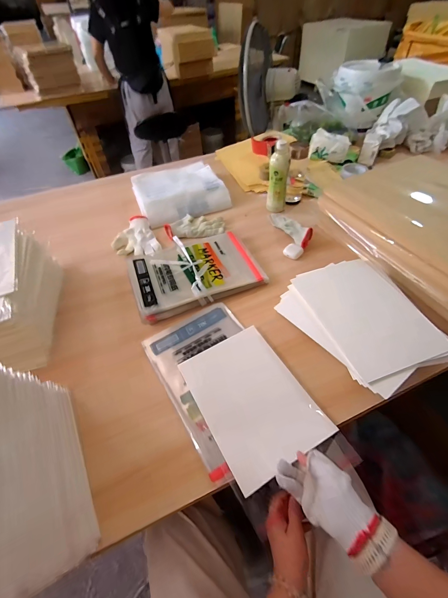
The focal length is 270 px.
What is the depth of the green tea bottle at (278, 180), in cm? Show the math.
Opposite edges: (282, 138), (273, 213)
Physical span: about 24.3 cm
Span in pixels = sqrt((282 - 273)^2 + (213 - 138)^2) = 76 px
Distance = focal length * physical span / span in pixels = 270 * 24.3 / 76 = 86.3 cm
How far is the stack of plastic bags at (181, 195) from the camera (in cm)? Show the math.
Opposite edges: (137, 203), (222, 181)
Physical span: about 32.4 cm
Span in pixels = sqrt((222 - 137)^2 + (203 - 181)^2) = 88 px
Distance = focal length * physical span / span in pixels = 270 * 32.4 / 88 = 99.4 cm
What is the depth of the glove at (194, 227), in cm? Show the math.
Opposite edges: (164, 228), (225, 225)
Physical span: about 20.1 cm
Span in pixels = sqrt((225 - 164)^2 + (228 - 225)^2) = 61 px
Distance = focal length * physical span / span in pixels = 270 * 20.1 / 61 = 89.0 cm
